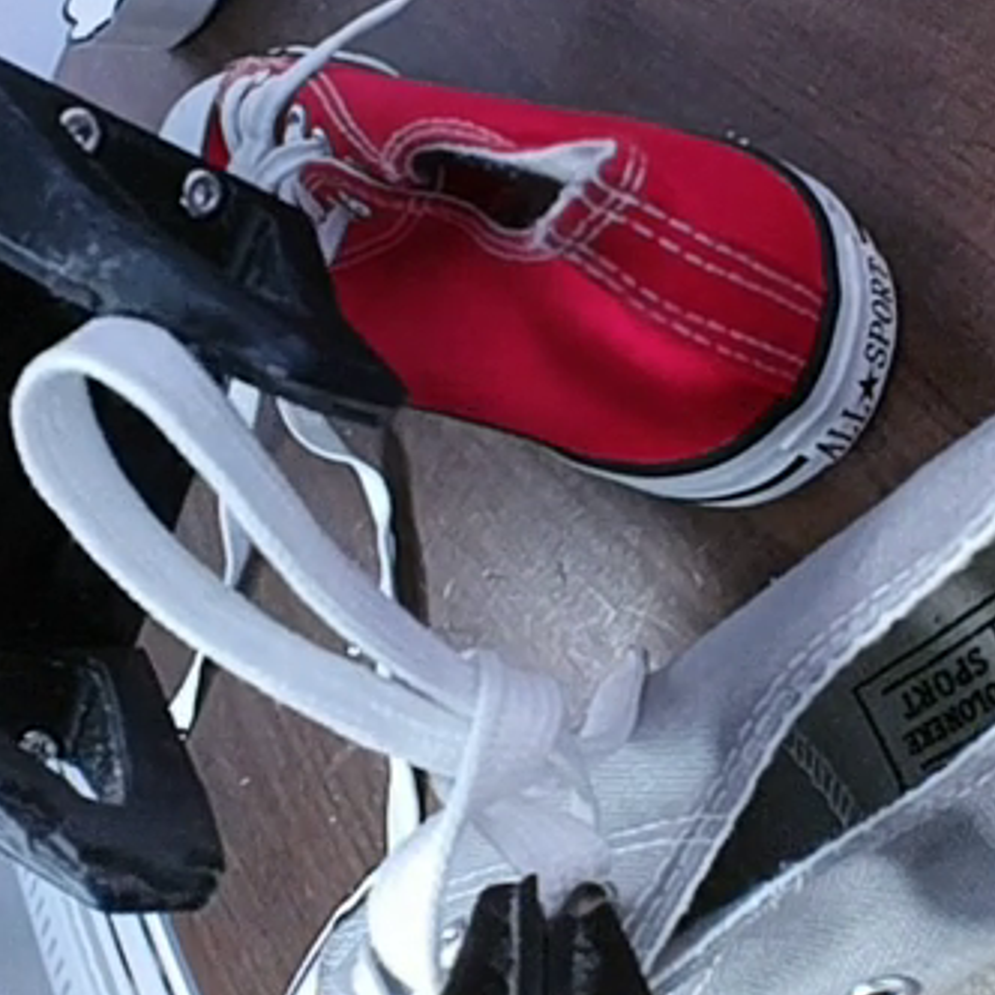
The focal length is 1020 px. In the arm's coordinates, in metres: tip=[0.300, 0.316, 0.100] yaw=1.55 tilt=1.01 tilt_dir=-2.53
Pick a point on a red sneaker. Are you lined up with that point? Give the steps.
Red sneaker: pixel (606, 268)
Where the gripper would land, going straight down: (686, 891)
Gap right in the picture ≈ -0.003 m
Gap up in the picture ≈ 0.078 m
Picture right, in the arm's axes = (cos(yaw), sin(yaw)) = (cos(1.55), sin(1.55)) = (0.021, 1.000)
Picture up, in the arm's axes = (-sin(yaw), cos(yaw)) = (-1.000, 0.021)
Move = gap right × picture right + gap up × picture up = -0.003 × (0.021, 1.000) + 0.078 × (-1.000, 0.021) = (-0.078, -0.001) m
New position = tip + move = (0.300, 0.316) + (-0.078, -0.001) = (0.222, 0.315) m
Distance to move = √((-0.078)² + (-0.001)²) = 0.078 m
Lined up (within 0.02 m)? 0.078 ≥ 0.02, so no
